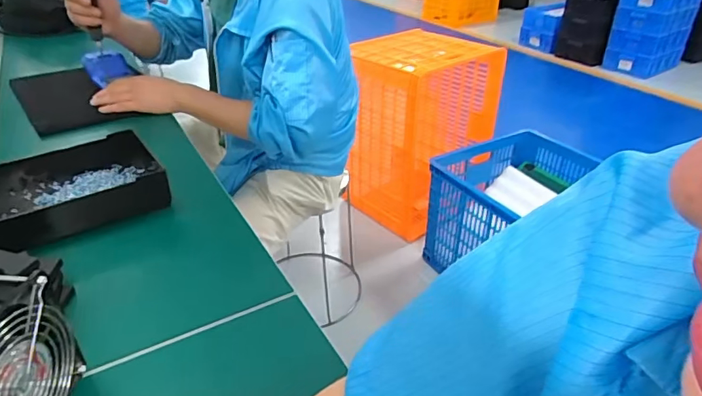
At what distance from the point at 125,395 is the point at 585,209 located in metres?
0.403

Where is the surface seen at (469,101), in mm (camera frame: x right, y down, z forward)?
(449, -365, 1796)

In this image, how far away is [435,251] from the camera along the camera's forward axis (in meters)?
1.556

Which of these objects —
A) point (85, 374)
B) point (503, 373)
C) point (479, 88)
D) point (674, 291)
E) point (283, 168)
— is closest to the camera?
point (674, 291)

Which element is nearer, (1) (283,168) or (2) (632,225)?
(2) (632,225)

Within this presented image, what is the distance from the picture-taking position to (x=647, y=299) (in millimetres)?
165

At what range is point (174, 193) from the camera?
66.6 cm

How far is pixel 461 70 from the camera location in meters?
1.757

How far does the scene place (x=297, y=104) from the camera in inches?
33.66

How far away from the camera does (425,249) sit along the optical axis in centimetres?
160.2

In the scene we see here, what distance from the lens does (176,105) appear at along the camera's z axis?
90.3 cm

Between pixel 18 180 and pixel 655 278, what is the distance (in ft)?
2.480

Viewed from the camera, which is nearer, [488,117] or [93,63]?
[93,63]

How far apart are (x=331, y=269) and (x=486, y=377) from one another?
1385 mm

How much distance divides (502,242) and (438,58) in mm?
1364

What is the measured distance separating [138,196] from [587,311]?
0.564m

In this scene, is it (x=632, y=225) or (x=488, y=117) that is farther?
(x=488, y=117)

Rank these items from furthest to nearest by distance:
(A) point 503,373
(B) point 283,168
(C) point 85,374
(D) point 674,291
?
(B) point 283,168, (C) point 85,374, (A) point 503,373, (D) point 674,291

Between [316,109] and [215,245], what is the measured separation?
364 mm

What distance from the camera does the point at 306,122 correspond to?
855 mm

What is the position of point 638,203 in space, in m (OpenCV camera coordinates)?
(0.113, 0.002, 0.187)

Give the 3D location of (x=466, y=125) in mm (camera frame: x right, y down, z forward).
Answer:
(451, -282, 1854)

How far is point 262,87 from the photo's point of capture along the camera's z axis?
90.6 centimetres
